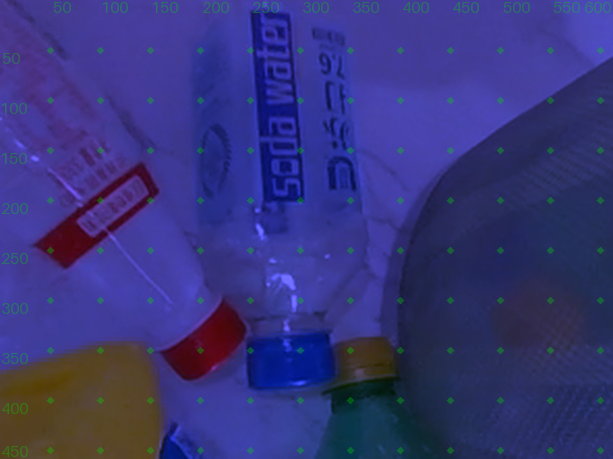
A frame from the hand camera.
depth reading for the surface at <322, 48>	31.6 cm
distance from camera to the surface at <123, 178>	28.6 cm
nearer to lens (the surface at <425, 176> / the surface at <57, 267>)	the surface at <57, 267>
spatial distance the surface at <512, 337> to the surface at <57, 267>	16.7 cm
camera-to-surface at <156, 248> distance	29.6 cm
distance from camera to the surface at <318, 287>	30.5 cm
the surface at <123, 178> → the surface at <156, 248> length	2.8 cm
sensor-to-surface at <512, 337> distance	27.6 cm
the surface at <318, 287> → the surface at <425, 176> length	11.5 cm
